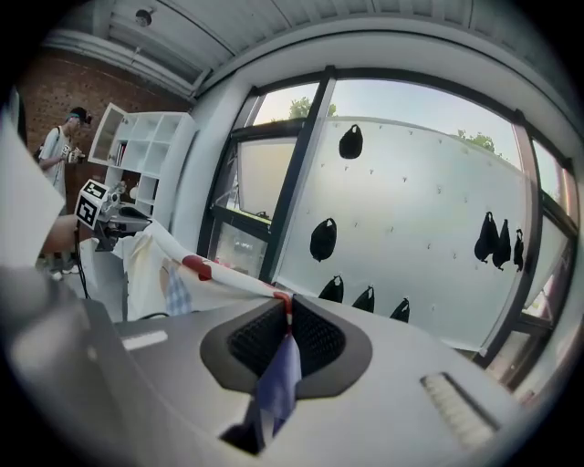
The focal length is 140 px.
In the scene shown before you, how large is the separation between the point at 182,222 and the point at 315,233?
1.267m

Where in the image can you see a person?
(60, 146)

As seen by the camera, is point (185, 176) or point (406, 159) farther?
point (185, 176)

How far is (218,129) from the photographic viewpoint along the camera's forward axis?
1.107 m

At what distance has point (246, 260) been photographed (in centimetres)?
118.8

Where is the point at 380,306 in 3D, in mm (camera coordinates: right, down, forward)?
(487, 441, 633)

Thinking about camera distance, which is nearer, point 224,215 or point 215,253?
point 224,215

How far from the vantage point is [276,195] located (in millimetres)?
1044

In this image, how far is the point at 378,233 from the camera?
67.6 cm

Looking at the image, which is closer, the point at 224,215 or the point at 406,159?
the point at 406,159

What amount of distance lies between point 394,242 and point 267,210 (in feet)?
2.899

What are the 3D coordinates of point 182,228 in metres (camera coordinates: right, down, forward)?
(-1.099, 0.007, 1.165)

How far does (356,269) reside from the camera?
71.6 cm

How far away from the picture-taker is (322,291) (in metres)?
0.780

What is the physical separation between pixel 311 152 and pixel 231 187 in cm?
96.8

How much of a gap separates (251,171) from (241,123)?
0.638 meters

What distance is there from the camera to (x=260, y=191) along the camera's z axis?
1130 mm

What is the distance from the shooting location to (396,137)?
0.627m
